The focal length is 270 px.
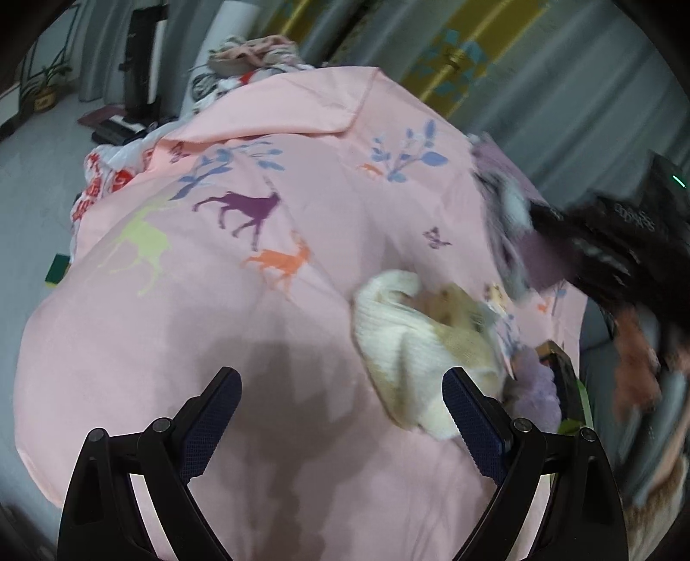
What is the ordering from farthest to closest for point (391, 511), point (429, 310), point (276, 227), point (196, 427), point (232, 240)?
1. point (429, 310)
2. point (276, 227)
3. point (232, 240)
4. point (391, 511)
5. point (196, 427)

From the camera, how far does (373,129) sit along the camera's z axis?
1.650 ft

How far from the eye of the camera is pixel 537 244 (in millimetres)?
151

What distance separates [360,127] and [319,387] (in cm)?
53.8

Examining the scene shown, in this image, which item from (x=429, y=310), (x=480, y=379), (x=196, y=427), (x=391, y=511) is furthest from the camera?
(x=429, y=310)

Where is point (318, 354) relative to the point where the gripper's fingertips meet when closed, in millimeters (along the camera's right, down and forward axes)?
(-21, 15, 93)

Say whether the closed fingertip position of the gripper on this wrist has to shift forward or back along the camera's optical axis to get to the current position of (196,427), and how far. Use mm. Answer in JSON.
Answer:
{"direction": "back", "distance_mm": 63}

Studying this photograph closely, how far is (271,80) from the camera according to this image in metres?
0.380

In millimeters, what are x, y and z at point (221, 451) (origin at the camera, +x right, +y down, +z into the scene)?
(-80, 103, 141)

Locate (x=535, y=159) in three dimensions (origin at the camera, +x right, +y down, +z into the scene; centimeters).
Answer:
(79.1, -56.0, 76.9)

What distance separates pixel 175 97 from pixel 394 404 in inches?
48.78

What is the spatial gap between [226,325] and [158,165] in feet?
1.553

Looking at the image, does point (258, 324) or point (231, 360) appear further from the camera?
point (258, 324)

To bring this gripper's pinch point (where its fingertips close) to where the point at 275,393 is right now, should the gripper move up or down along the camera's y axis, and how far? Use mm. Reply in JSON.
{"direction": "down", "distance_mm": 38}

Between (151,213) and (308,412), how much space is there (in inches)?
9.37

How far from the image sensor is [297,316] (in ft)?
0.766

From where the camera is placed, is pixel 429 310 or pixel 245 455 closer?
pixel 245 455

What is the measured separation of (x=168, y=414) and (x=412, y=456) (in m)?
0.207

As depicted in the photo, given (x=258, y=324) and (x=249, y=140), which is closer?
(x=258, y=324)

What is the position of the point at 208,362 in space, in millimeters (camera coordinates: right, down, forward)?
(-97, 48, 170)

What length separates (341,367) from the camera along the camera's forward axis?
227 mm

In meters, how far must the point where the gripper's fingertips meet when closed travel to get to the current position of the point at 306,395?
0.085

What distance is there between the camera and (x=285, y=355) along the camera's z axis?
0.679 feet

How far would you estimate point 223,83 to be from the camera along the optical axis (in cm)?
38.2

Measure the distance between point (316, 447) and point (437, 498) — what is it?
5.49 inches

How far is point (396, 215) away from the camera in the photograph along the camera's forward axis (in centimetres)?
44.7

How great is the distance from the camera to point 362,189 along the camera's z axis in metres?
0.436
